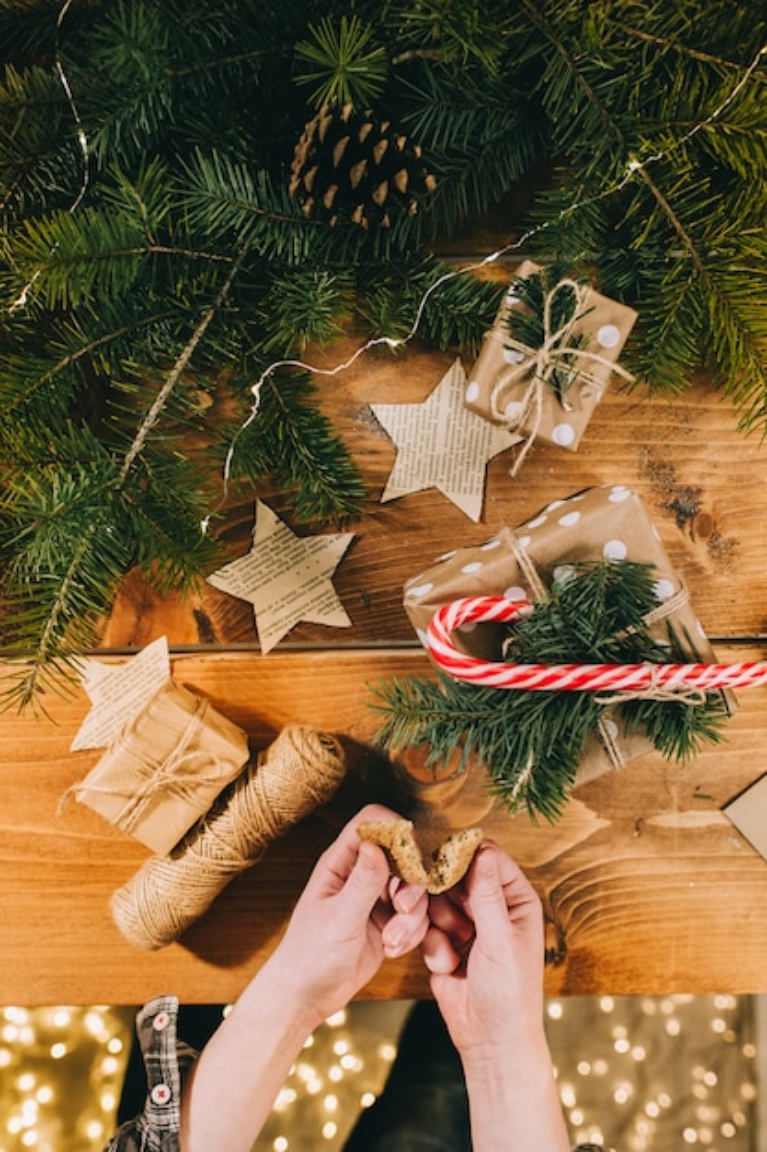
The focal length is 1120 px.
the fir sprig on table at (554, 720) camera distance	70.4 cm.
point-to-point distance the fir sprig on table at (554, 720)–the gift box at (552, 562)	10.4 cm.
estimated depth of the twine spool	78.5 cm.
viewer distance to the paper star at (442, 444)	82.2 cm.
the gift box at (552, 562) depth	73.3 cm.
